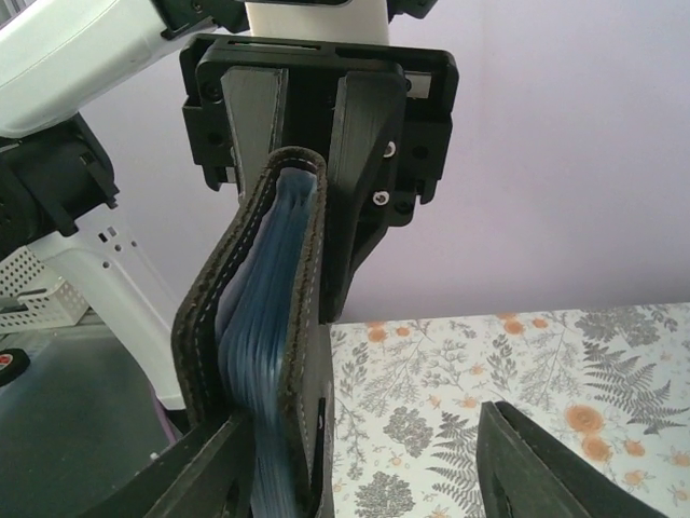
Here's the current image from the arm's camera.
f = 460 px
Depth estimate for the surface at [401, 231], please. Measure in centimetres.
It's roughly 70.1 cm from the lens.
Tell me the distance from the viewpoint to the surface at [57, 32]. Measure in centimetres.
Roughly 27.7 cm.
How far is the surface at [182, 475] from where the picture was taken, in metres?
Close to 0.066 m.
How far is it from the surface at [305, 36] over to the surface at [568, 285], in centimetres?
I'd say 66.9 cm.
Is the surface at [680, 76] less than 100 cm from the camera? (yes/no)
Yes.
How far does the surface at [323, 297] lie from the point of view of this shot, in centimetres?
Maybe 12.9 cm.
